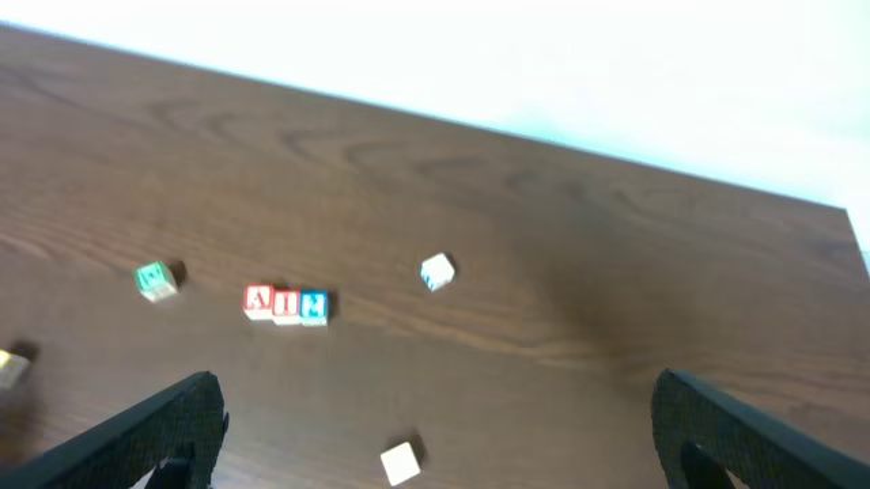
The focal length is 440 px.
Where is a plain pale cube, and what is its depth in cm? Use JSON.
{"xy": [400, 459], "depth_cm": 44.1}
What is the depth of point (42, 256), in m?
0.526
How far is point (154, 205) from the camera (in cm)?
57.4
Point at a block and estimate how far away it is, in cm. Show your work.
Location: (155, 280)
Edges: (149, 264), (161, 298)
Span in the image = √((161 − 149)² + (298 − 264)²) = 36 px
True span ≈ 4.2 cm
Depth = focal length × true span / span in the image = 440 × 4.2 / 36 = 51.3 cm
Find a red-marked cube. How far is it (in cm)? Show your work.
Location: (258, 299)
Edges: (258, 284), (258, 319)
Span in the image = 319 − 284 = 35 px
True span ≈ 4.0 cm
Depth = focal length × true span / span in the image = 440 × 4.0 / 35 = 50.3 cm
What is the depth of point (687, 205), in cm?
67.1
